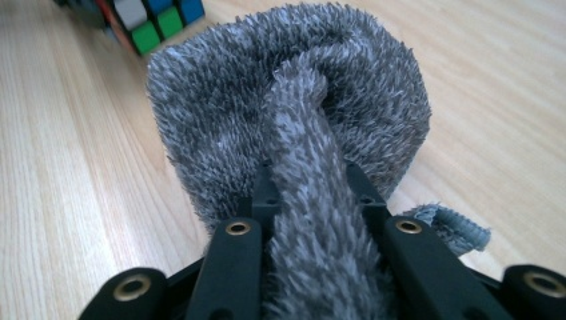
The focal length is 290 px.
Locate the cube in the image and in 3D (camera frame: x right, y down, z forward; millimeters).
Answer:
[154, 20], at (-97, -106, 218)

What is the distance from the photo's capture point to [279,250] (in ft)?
0.218

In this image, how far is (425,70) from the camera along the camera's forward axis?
232 mm

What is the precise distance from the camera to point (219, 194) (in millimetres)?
96

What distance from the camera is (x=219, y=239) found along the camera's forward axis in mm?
66

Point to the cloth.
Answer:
[287, 100]

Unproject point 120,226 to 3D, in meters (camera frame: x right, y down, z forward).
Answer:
(-0.088, 0.036, 0.156)

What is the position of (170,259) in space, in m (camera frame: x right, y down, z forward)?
(-0.057, 0.051, 0.147)

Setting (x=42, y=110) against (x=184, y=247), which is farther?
(x=42, y=110)

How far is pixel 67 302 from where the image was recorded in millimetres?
135

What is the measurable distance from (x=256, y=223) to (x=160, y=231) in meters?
0.104

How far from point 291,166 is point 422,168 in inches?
5.11

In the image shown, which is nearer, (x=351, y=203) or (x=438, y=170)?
(x=351, y=203)

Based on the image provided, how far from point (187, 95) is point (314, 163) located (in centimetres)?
5.1

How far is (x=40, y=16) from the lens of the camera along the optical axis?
10.83 inches

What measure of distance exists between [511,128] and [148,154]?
24.3 centimetres

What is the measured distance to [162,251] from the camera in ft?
0.488

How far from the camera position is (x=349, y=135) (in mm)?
111

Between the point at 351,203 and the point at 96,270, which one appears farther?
the point at 96,270
